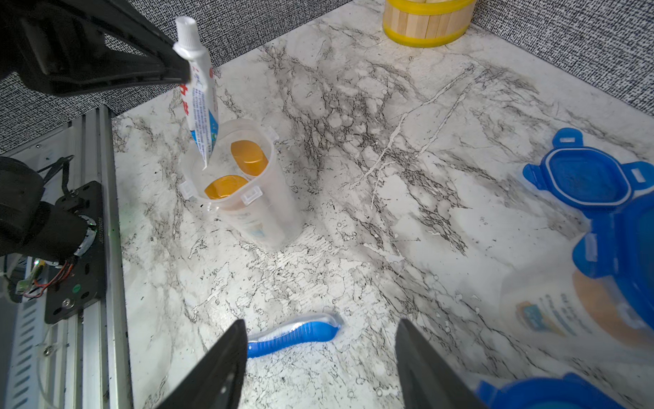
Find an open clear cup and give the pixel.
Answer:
(264,220)

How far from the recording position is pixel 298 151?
1.250 feet

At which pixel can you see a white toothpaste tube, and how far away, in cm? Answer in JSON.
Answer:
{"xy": [199, 103], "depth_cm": 15.5}

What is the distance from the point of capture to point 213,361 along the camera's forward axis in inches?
2.81

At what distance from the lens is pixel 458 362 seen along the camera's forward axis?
0.233 meters

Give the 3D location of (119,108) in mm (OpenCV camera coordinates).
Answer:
(-467, -202, 520)

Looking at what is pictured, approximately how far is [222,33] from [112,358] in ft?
1.966

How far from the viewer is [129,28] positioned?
126 millimetres

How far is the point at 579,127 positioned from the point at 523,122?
0.067m

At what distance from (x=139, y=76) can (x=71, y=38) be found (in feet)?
0.100

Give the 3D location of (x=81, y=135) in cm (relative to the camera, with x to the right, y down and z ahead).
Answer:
(-49.7, -13.0, 46.7)

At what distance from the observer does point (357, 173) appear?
1.138ft

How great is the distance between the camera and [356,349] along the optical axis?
24.9 cm

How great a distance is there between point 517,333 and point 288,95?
45.3cm

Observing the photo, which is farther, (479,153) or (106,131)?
(106,131)

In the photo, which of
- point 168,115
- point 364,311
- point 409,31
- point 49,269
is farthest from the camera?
point 168,115

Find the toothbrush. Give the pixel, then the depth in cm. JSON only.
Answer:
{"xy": [296, 333], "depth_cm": 24.9}

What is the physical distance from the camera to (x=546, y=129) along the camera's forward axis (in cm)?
33.8

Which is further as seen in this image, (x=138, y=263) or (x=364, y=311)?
(x=138, y=263)

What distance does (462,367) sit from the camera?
9.09 inches
